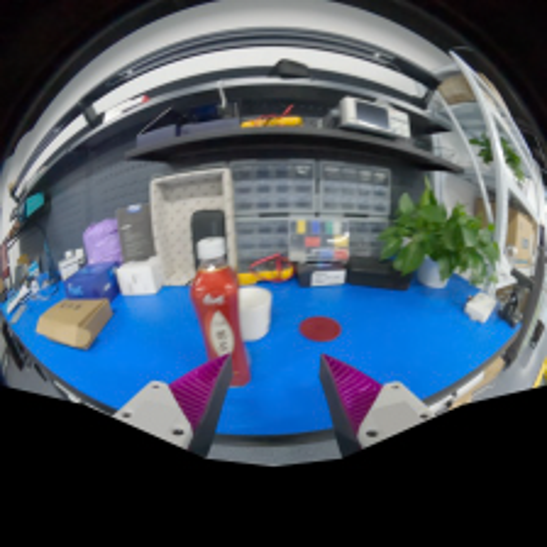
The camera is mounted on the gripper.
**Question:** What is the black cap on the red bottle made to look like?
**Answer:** The red bottle's cap is white, not black.

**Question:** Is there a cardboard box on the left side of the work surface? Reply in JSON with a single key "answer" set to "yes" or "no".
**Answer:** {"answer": "yes"}

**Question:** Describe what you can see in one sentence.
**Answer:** A two-fingered gripper with magenta pads reaches over a blue work surface holding various boxes, bottles and a leafy plant, with drawers and a shelf behind.

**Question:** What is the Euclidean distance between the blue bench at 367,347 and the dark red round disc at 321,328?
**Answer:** It's about 0.112 metres.

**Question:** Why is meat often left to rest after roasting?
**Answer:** Resting lets the juices settle back through the meat, so less runs out when it is carved.

